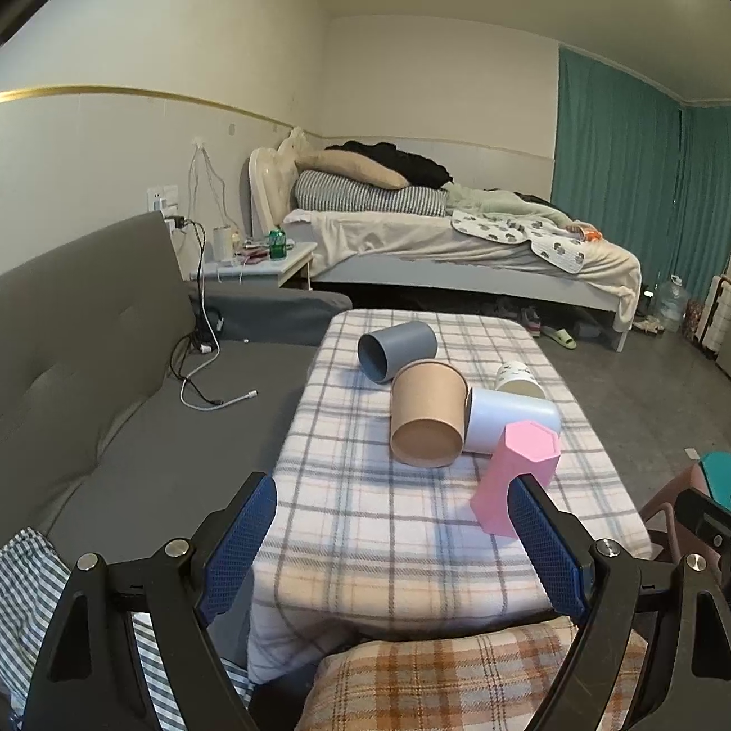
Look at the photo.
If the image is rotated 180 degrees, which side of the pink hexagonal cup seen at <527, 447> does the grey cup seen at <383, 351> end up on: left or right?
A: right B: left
A
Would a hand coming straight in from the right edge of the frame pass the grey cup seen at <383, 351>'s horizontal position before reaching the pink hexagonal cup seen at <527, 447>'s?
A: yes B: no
B
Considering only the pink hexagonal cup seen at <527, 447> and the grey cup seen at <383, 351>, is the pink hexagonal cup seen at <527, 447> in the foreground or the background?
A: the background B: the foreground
B
